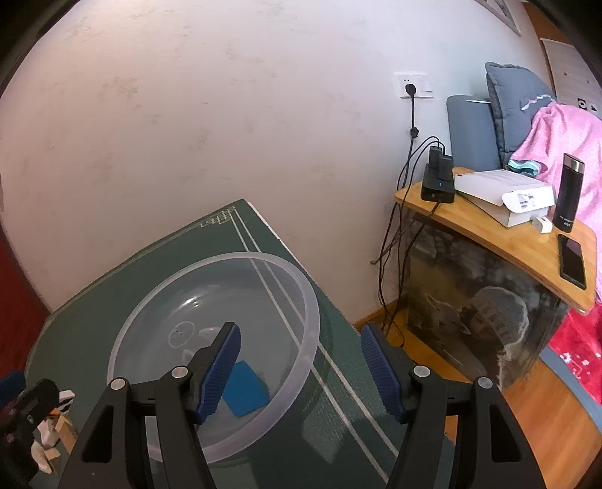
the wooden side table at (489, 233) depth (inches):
14.2
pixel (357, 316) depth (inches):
33.9
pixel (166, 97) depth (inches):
13.6
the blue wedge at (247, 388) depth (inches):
5.7
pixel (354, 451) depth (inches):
4.1
